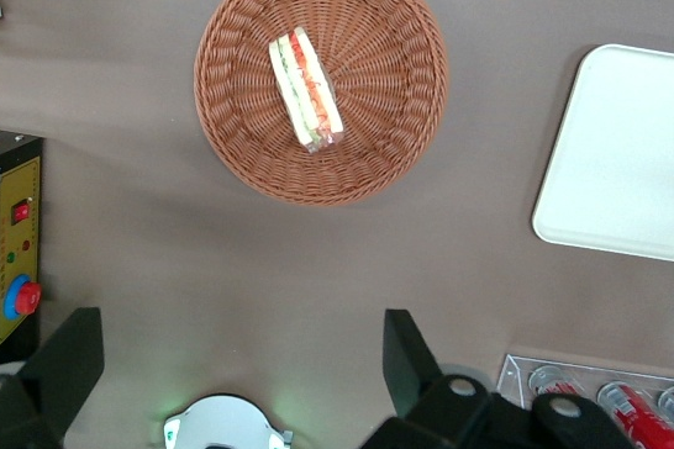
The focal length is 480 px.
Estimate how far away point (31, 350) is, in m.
0.702
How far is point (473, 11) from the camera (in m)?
0.582
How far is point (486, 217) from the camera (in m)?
0.649
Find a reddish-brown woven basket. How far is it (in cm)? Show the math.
Location: (373, 32)
Edge pixels: (195, 78), (447, 78)
Span in the image = 447 − 195 = 252 px
Real span ≈ 29.0 cm
Depth = focal length × real span / span in the image = 480 × 29.0 / 252 = 55.2 cm
